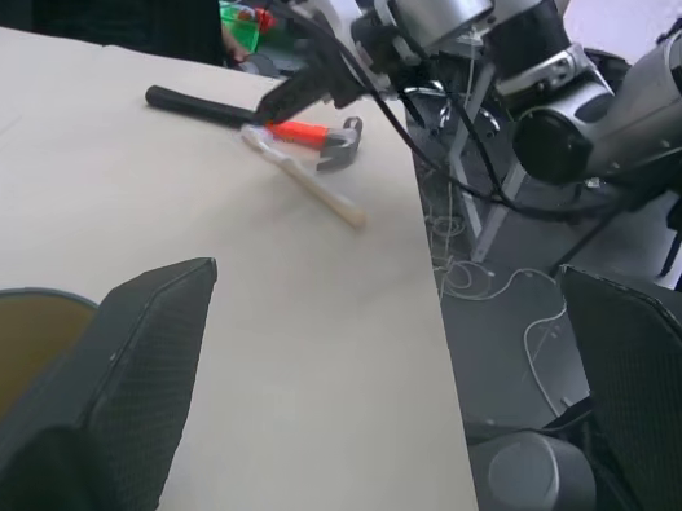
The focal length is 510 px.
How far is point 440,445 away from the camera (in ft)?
1.068

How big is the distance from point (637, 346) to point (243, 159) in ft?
1.628

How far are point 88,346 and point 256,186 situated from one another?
44.4 cm

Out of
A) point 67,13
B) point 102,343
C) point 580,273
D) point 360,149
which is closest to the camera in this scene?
point 102,343

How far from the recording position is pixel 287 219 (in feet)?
1.528

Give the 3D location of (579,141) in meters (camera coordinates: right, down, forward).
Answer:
(0.179, -0.086, 0.379)

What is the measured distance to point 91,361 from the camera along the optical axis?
0.208ft

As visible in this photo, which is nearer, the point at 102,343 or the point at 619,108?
the point at 102,343

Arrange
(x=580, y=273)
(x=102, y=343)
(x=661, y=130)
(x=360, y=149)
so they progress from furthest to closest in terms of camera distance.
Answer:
1. (x=360, y=149)
2. (x=661, y=130)
3. (x=580, y=273)
4. (x=102, y=343)

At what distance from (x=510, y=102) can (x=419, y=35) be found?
10.0cm

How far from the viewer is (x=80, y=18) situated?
90.4 cm

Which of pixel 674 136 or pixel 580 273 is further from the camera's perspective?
pixel 674 136

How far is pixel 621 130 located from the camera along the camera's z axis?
36.6cm

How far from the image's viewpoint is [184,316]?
84 mm

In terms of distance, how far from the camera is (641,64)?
0.359m

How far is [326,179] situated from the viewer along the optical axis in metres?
0.536

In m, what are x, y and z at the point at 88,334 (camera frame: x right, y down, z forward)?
(-0.033, 0.010, 0.068)

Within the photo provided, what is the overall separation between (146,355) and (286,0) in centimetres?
38.5

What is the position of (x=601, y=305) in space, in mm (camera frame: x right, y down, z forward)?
(45, 9, 88)

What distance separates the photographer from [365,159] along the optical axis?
58.3 cm

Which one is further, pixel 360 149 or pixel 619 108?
pixel 360 149

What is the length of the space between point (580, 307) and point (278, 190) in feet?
1.391
